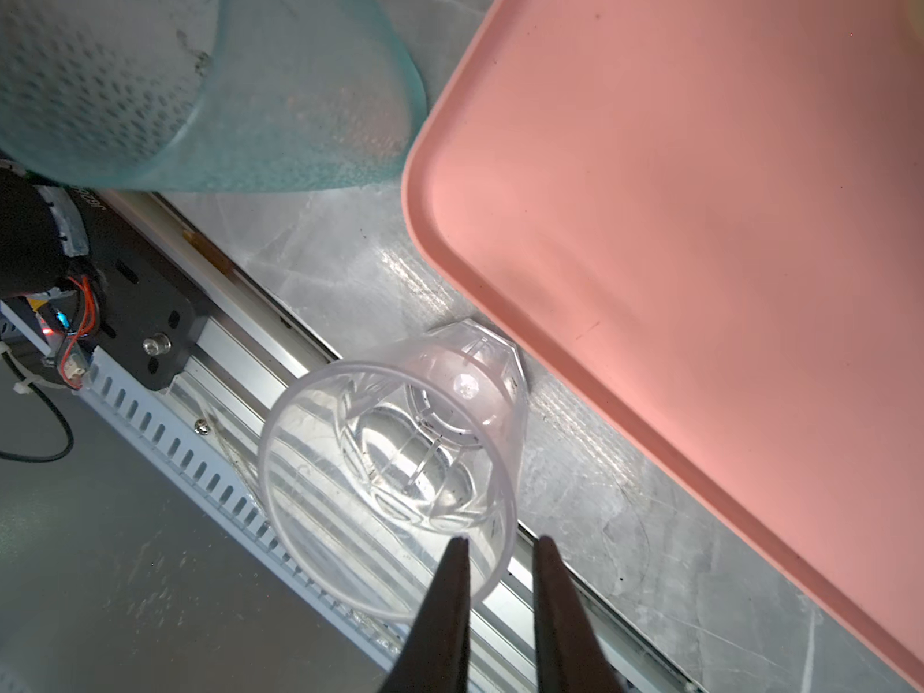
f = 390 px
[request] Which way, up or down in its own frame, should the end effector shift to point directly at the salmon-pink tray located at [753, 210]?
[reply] Up.
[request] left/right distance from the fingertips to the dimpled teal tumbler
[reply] Left 5.1 cm.
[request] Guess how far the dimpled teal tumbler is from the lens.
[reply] 7.2 cm.
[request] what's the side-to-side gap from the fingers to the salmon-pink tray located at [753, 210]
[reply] Right 9.6 cm.
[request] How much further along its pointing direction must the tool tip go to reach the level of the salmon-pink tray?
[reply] 9.8 cm.
